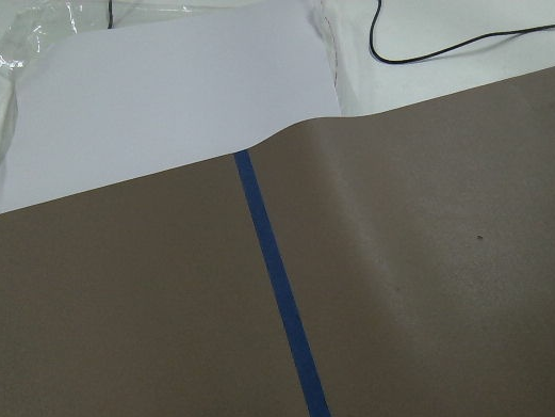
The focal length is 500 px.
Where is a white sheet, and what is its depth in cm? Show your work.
Location: (123, 103)
Endpoints: (16, 130), (324, 49)
Size in pixels = sqrt((324 - 16)^2 + (130 - 49)^2) = 318 px
True size: about 33.0 cm
Depth = focal length * true size / size in pixels = 500 * 33.0 / 318 = 51.9 cm
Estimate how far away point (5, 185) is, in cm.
46.9
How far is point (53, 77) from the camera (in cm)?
54.3
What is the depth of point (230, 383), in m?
0.261
